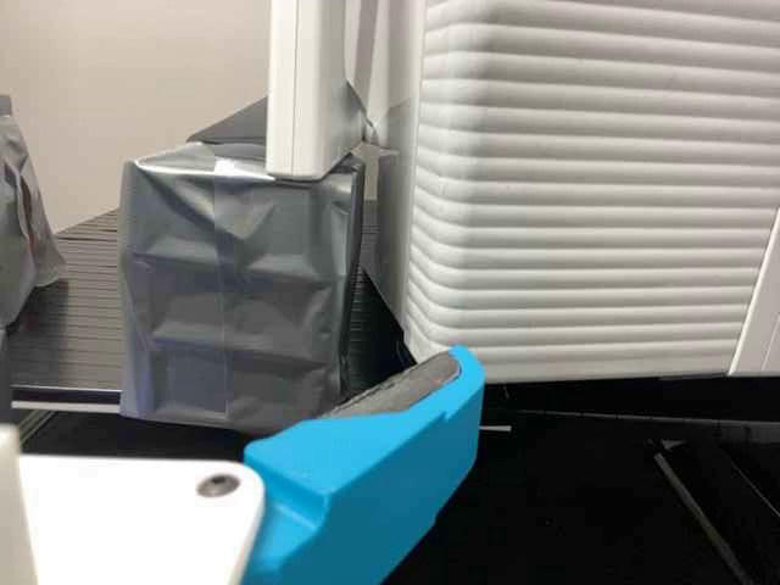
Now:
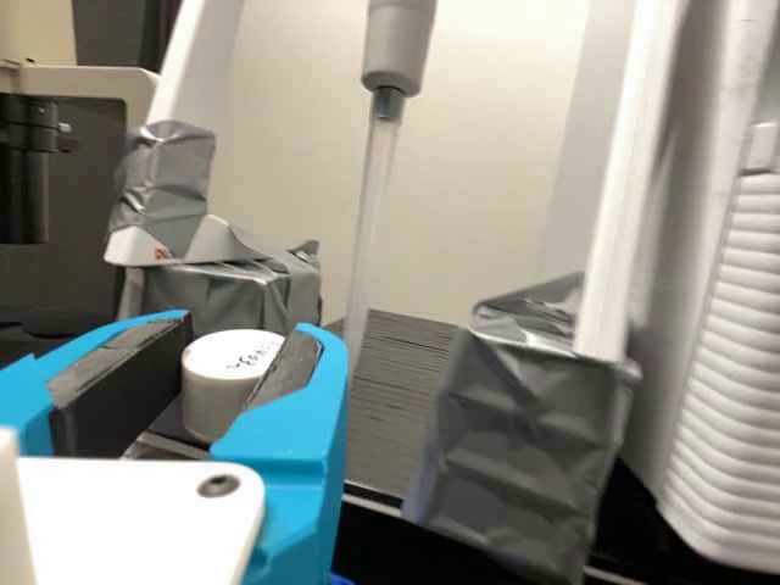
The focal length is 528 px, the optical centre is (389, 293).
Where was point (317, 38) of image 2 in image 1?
out of view
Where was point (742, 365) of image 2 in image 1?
[449, 155]
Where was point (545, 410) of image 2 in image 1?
[254, 253]
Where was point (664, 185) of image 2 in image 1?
out of view
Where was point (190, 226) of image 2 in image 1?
out of view
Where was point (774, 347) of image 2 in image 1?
[478, 126]
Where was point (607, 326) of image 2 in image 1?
[299, 130]
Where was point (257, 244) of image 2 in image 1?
out of view
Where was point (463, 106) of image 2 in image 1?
out of view
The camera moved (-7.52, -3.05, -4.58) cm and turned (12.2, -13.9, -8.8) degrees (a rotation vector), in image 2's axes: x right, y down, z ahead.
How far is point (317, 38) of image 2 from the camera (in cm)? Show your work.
Same point in image 1: out of view, so can't triangulate
Depth by eye: about 79.4 cm
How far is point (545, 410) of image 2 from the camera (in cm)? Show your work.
Same point in image 1: (254, 253)
Lens distortion: small
Corrected for the turn = (254, 253) rotated by (-12.2, 13.9, 8.8) degrees = (384, 356)
Disparity in x = 384 - 545 = -161 px
Pixels from centre = 384 - 389 = -5 px
Depth = (focal length * move right - pixels from centre * move ahead) / disparity = (528 * (-7.52) - (-5) * (-4.58)) / (-161) = (-3970.56 - 22.9) / (-161) = -3993.46 / (-161) = 24.8 cm
